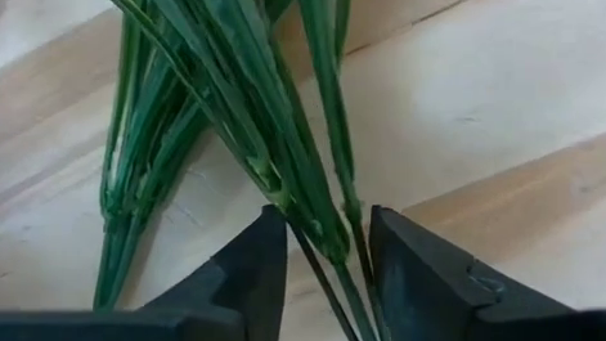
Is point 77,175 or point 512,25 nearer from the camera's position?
point 512,25

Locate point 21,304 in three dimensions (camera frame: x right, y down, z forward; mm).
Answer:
(-97, 46, 141)

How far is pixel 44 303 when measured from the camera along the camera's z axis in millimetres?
140

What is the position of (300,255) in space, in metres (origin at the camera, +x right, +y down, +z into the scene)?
(-0.001, 0.025, 0.127)

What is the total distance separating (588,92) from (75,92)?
144 millimetres

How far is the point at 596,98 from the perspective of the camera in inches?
4.28

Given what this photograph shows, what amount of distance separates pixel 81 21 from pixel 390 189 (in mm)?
103

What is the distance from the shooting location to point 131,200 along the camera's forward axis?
12.5cm

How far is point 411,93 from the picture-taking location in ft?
0.371

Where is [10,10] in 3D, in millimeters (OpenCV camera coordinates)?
(-88, -48, 120)

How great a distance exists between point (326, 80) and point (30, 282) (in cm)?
12.0

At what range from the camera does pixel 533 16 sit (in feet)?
0.348

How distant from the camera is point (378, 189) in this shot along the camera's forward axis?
120 mm

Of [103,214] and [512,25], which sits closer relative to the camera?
[512,25]

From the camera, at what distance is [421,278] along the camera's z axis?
0.074 metres

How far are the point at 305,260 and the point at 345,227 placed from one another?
0.077ft

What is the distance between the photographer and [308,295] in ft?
0.423

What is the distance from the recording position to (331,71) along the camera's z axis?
0.101 m

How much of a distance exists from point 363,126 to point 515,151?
1.62 inches

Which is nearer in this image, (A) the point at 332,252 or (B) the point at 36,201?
(A) the point at 332,252
